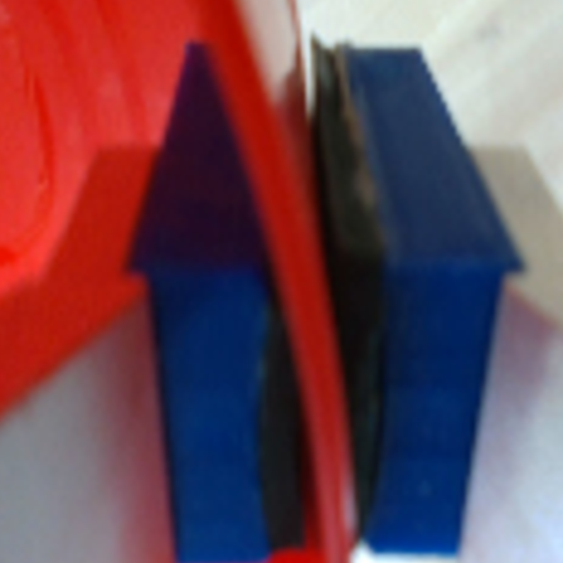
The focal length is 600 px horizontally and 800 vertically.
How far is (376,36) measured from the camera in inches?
7.36

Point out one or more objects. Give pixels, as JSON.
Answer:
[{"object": "bowl", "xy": [70, 191]}]

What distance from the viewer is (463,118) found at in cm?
20.2

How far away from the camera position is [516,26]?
0.190 meters

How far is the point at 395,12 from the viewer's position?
184mm

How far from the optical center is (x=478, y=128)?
204 millimetres

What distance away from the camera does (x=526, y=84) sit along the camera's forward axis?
7.83 inches

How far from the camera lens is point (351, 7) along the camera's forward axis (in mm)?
184

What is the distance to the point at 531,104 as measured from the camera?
0.663 feet
